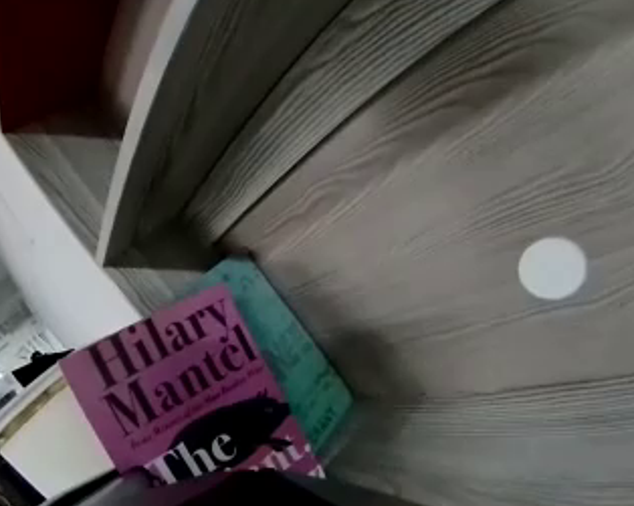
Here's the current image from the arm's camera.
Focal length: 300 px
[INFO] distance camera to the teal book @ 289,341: 34.7 centimetres.
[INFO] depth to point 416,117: 20.8 centimetres.
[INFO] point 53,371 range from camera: 44.8 centimetres.
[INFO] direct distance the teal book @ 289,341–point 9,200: 136.0 centimetres.
